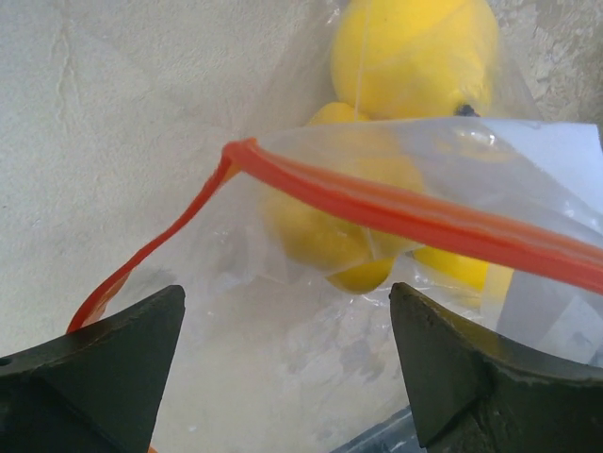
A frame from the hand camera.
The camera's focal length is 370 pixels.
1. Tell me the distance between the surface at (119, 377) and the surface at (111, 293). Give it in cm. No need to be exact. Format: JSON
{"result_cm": 11}
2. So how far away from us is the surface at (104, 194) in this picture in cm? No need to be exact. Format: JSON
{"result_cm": 17}
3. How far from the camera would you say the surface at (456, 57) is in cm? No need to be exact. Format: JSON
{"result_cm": 15}
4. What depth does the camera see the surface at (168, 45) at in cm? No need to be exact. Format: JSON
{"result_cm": 16}
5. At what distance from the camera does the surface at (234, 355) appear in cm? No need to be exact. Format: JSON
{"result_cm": 23}
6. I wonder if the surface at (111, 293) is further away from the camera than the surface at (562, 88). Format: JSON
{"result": false}
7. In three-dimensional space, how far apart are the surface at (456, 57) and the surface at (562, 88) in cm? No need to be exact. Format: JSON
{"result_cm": 17}
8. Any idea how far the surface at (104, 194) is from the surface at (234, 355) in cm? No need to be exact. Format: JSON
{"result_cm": 12}
